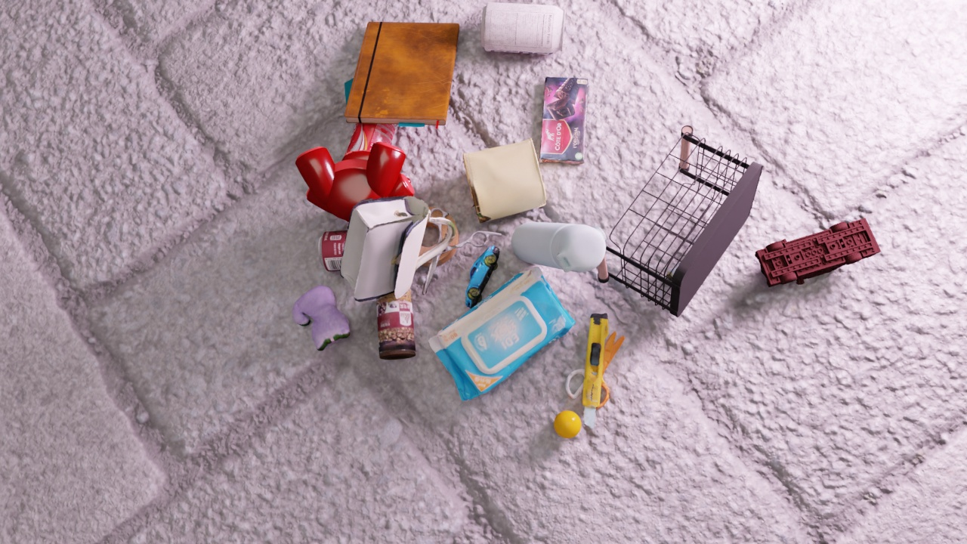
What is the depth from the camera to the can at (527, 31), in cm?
116.5
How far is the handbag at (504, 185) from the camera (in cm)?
110.2
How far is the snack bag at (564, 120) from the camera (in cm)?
115.2
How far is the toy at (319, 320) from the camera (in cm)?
108.5
